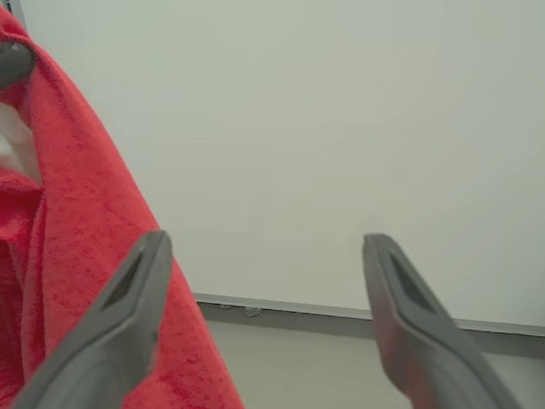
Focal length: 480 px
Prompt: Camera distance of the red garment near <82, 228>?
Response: 13.7 cm

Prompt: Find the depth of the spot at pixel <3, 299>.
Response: 14.7 cm

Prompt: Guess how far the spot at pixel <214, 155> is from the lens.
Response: 86.1 cm

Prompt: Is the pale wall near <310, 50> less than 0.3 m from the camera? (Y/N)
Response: N

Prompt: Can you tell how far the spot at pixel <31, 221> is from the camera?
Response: 14.5 cm

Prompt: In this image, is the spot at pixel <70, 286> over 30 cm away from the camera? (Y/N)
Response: N

